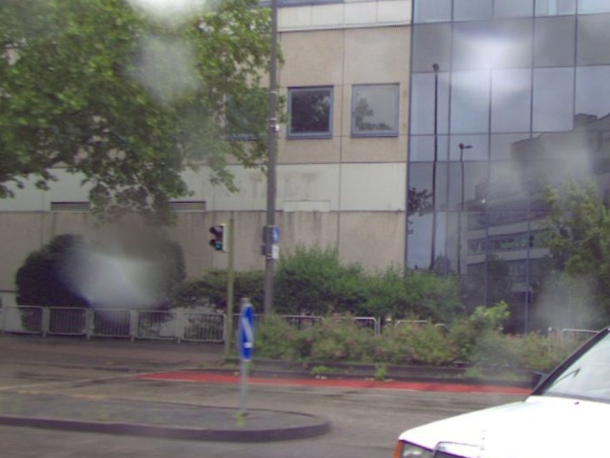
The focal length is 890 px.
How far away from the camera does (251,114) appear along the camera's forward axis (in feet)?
87.0

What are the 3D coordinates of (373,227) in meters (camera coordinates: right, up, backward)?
(2.43, 0.06, -30.92)

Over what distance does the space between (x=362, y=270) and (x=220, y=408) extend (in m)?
15.9

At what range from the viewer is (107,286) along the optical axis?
27.3m

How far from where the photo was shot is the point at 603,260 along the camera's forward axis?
23027 mm

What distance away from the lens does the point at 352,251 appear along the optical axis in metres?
31.1

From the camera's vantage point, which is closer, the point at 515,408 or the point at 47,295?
the point at 515,408

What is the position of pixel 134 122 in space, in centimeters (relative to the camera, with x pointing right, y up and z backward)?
(-368, 220, -1981)

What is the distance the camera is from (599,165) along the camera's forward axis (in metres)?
28.8

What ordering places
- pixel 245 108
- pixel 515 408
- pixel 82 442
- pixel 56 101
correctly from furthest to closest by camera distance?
pixel 245 108
pixel 56 101
pixel 82 442
pixel 515 408

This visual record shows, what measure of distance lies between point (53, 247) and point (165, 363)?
10.3 metres

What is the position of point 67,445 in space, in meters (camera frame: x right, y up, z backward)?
(-2.20, -1.94, -8.30)

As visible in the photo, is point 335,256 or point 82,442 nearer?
point 82,442

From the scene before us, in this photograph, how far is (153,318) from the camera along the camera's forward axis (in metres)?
27.2

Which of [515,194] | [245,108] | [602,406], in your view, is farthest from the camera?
[515,194]

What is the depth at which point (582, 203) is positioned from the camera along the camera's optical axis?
74.0 feet

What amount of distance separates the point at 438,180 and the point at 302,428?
22292mm

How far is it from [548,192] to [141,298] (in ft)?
40.3

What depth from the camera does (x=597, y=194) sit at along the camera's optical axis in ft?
78.9

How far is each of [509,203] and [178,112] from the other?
11.9 m

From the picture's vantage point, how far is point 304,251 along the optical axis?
3167cm

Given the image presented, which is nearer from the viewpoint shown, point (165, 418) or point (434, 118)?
point (165, 418)

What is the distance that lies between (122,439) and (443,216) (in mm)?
22782
